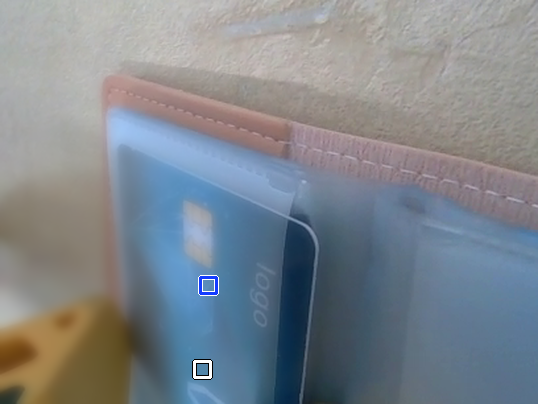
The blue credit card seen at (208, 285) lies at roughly 10.5 cm from the camera.
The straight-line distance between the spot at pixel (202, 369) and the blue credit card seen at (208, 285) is 2.0 cm.
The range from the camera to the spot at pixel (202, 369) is 11.1 cm.
